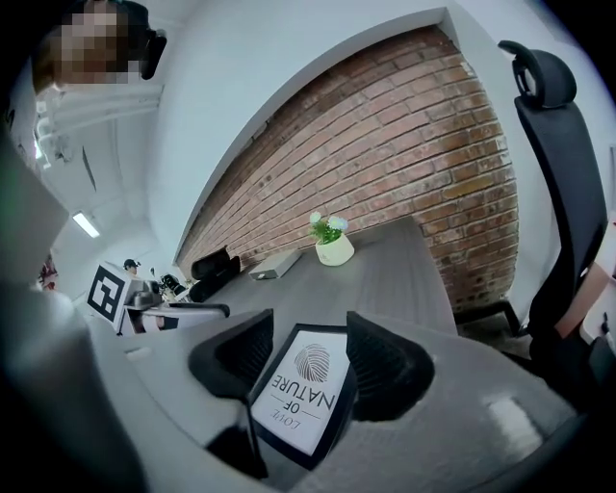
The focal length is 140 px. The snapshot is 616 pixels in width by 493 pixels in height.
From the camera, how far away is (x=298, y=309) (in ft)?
1.131

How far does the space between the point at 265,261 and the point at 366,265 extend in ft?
1.901

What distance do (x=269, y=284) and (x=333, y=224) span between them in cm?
38.5

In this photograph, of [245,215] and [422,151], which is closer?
[422,151]

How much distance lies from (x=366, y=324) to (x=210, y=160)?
3.384ft

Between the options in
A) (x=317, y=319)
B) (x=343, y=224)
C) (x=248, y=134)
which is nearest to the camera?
(x=317, y=319)

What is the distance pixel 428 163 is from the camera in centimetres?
40.2

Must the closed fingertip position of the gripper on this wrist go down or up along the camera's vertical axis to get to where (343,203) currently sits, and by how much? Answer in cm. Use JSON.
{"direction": "up", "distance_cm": 22.0}

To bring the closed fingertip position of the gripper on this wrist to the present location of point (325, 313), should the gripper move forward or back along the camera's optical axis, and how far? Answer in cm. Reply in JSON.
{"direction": "forward", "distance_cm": 18.4}

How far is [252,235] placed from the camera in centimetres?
101.2

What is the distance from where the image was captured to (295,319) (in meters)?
0.318

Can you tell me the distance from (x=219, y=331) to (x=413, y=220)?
0.597 m

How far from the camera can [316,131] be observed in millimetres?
532

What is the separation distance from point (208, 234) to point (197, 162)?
2.690 feet

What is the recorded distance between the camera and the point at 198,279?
0.830 meters

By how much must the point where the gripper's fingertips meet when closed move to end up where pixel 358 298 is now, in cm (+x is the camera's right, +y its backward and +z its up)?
(11.2, -17.7, -6.6)

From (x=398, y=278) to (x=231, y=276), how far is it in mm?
1113

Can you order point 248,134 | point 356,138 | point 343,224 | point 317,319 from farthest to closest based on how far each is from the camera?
1. point 248,134
2. point 356,138
3. point 343,224
4. point 317,319

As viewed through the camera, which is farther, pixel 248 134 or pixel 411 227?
pixel 248 134

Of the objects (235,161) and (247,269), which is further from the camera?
(247,269)

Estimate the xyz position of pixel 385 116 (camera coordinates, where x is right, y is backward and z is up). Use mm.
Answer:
(282, -399, 453)

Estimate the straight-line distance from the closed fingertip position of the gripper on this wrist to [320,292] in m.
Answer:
0.282

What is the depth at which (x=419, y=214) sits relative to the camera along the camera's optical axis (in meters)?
0.495

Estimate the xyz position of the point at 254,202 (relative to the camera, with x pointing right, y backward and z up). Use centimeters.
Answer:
(-33.4, -86.5, 24.0)

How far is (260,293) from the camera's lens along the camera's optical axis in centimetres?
55.1

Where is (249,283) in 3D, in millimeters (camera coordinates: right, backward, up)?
(-313, -734, -228)

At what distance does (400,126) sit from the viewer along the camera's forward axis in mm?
392
